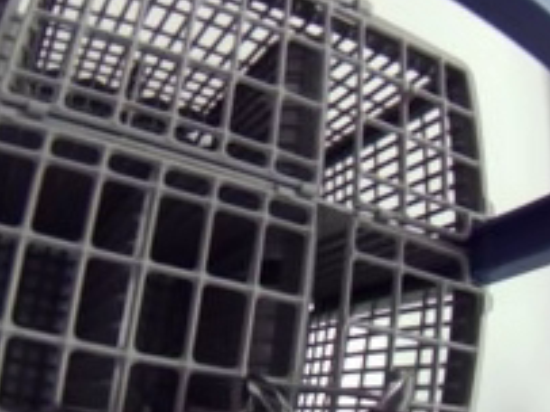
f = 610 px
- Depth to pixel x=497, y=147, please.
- 40.5 cm
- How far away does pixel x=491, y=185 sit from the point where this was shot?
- 39.2 cm
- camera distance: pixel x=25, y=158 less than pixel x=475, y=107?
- Yes
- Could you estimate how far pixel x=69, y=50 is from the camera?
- 14.3 cm
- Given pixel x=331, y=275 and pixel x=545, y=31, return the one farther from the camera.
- Pixel x=331, y=275
